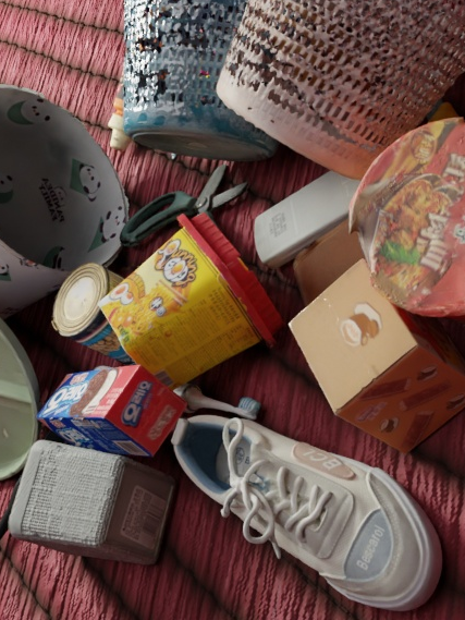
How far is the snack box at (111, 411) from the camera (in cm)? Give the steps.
Opposite edges: (38, 412), (184, 412)
Actual size parallel to the image plane ≈ 13.0 cm
Size in the image = 184 − 38 = 146 px
Focal length ≈ 1000 px
Distance from the camera = focal length × actual size ÷ size in the image = 1000 × 13.0 ÷ 146 = 89.0 cm
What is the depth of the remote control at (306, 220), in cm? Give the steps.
Opposite edges: (255, 250), (358, 181)
Actual size parallel to the image plane ≈ 11.0 cm
Size in the image = √((358 − 255)² + (250 − 181)²) = 124 px
Distance from the camera = focal length × actual size ÷ size in the image = 1000 × 11.0 ÷ 124 = 88.7 cm
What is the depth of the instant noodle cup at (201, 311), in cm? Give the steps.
Opposite edges: (178, 215), (273, 343)
Actual size parallel to the image plane ≈ 13.8 cm
Size in the image = √((273 − 178)² + (343 − 215)²) = 159 px
Distance from the camera = focal length × actual size ÷ size in the image = 1000 × 13.8 ÷ 159 = 86.8 cm
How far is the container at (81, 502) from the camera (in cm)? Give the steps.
Opposite edges: (17, 487), (167, 520)
Actual size parallel to the image plane ≈ 13.6 cm
Size in the image = √((167 − 17)² + (520 − 487)²) = 154 px
Distance from the camera = focal length × actual size ÷ size in the image = 1000 × 13.6 ÷ 154 = 88.3 cm
